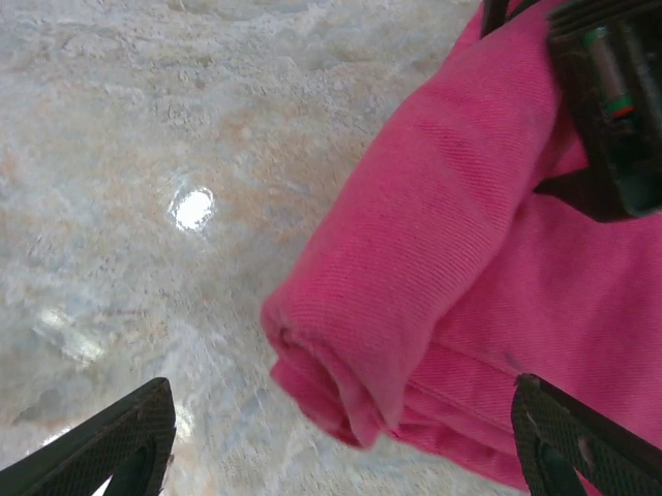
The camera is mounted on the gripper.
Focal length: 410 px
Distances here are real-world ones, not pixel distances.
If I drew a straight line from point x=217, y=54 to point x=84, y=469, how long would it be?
Around 197mm.
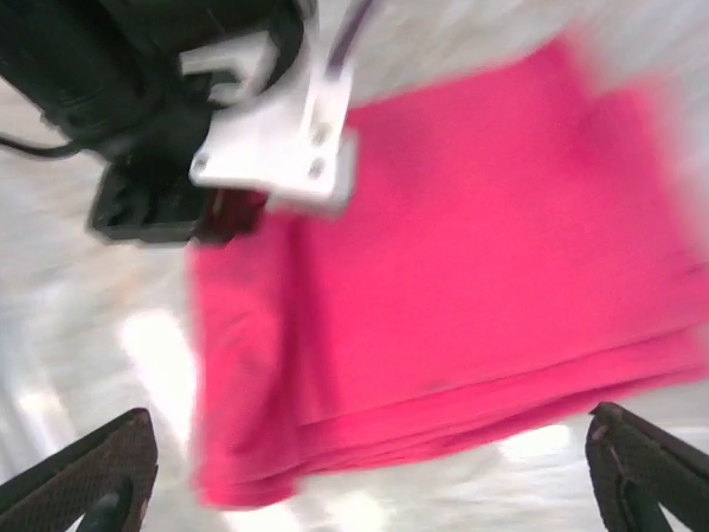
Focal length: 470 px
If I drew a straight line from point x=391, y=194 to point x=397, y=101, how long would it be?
Around 73mm.
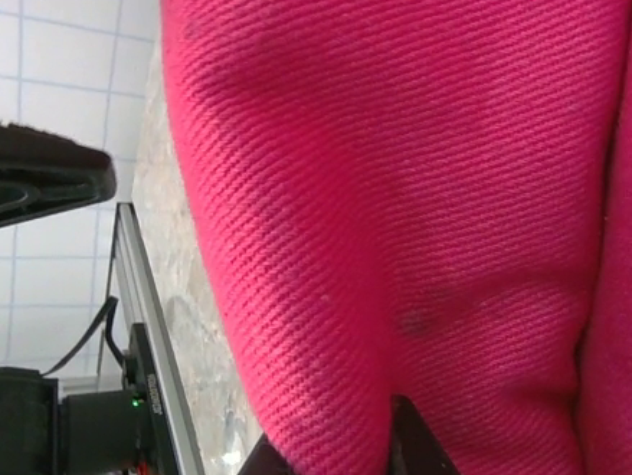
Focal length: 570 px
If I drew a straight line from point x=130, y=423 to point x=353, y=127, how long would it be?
Around 419mm.
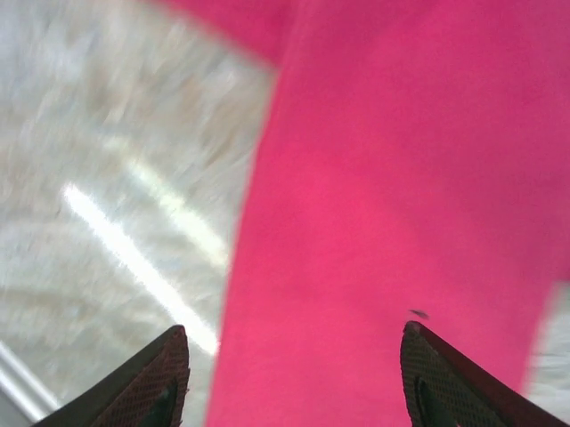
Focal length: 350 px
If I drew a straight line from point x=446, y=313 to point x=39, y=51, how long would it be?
Around 325mm.
